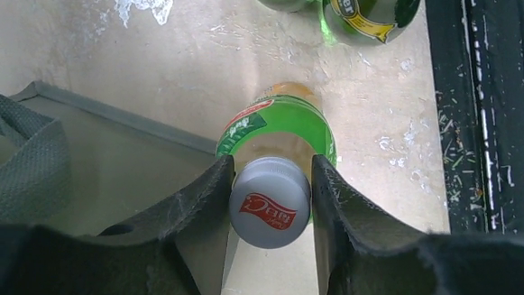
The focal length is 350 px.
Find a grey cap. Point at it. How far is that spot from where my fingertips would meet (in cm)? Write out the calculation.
Where the fingertips would meet: at (273, 163), depth ≈ 14.8 cm
Grey cap: at (268, 202), depth ≈ 12.2 cm
Ahead = object depth - fingertip depth = 12.2 - 14.8 = -2.6 cm
Right of the fingertips ≈ 0.0 cm
Down from the fingertips ≈ 0.9 cm
Distance = sqrt(ahead^2 + right^2 + down^2) = sqrt((-2.6)^2 + 0.0^2 + 0.9^2) = 2.8 cm
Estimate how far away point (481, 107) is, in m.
0.33
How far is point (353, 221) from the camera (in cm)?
7.9
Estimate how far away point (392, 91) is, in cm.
33.2
